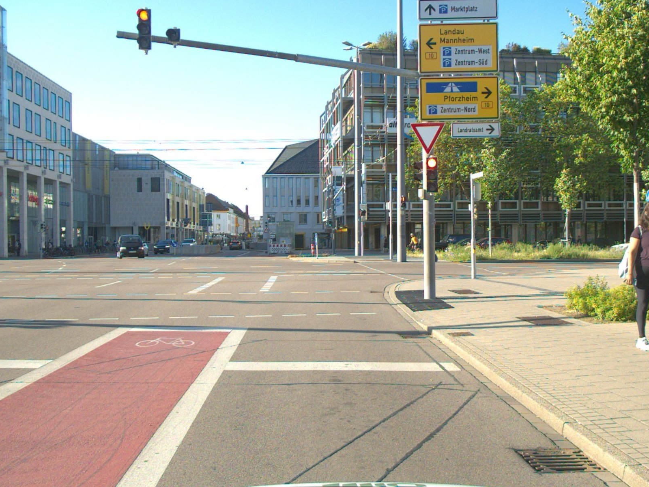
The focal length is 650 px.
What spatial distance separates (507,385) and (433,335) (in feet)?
11.3

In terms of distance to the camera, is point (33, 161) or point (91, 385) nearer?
point (91, 385)

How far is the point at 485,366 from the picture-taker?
7.65 meters

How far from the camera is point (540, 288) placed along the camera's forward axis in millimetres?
17634

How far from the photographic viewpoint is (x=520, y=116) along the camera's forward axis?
7137 centimetres

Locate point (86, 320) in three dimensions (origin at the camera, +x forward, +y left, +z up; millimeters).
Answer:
(11637, 4184, -1288)

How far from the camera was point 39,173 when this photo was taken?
261 ft

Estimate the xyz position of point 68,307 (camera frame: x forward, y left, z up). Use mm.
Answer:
(13791, 5338, -1265)

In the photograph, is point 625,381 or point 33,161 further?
point 33,161

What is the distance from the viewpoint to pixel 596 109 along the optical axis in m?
12.0

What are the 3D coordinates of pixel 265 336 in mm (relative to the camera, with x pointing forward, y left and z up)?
(10073, 910, -1360)

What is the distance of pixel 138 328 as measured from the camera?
10747 millimetres

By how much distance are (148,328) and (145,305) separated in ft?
11.6

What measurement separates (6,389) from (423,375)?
14.0 feet

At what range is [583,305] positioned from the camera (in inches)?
483

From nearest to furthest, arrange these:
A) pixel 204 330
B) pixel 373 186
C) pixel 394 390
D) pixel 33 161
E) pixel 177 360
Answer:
pixel 394 390 → pixel 177 360 → pixel 204 330 → pixel 373 186 → pixel 33 161

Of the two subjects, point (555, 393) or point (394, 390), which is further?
point (394, 390)

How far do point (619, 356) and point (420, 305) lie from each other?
6842mm

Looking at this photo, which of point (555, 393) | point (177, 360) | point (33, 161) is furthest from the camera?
point (33, 161)

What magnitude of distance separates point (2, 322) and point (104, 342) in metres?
3.16

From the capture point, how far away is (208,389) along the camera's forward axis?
655 cm

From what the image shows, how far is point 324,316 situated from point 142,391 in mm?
6170

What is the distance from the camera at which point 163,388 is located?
6.61m
